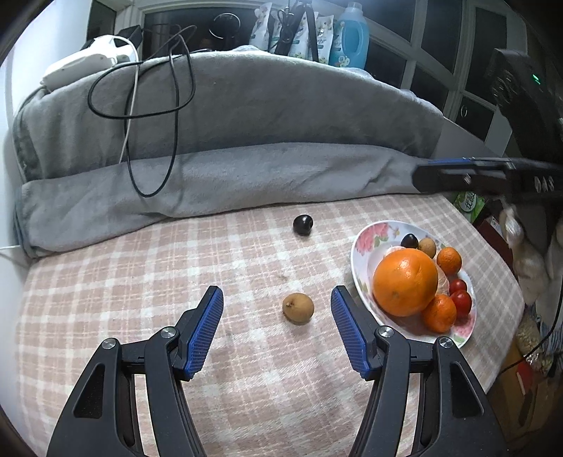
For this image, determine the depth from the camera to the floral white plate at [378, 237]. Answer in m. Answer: 0.24 m.
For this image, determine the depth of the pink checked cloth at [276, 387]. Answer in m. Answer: 0.13 m.
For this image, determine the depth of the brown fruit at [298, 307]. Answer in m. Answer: 0.17 m.
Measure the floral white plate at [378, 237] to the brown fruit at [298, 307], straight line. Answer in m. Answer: 0.14 m.
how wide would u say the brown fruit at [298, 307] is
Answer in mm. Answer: 27 mm.
